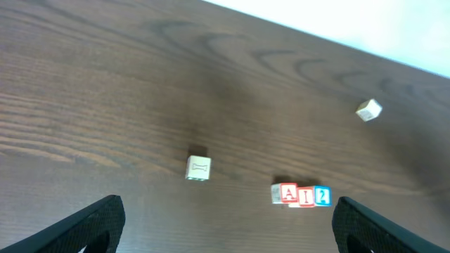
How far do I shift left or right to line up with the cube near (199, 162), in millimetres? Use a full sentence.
The arm's lateral step to align the jaws with the cube near (199, 162) is 39 mm left.
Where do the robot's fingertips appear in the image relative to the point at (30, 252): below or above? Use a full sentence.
The robot's fingertips appear above the point at (30, 252) in the image.
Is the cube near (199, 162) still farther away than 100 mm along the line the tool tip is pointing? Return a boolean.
True
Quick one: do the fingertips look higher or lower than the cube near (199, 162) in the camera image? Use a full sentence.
In the camera image, the fingertips appear lower than the cube near (199, 162).
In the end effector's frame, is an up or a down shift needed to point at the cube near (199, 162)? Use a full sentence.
In gripper coordinates, pointing straight at the cube near (199, 162) requires the gripper to move down.
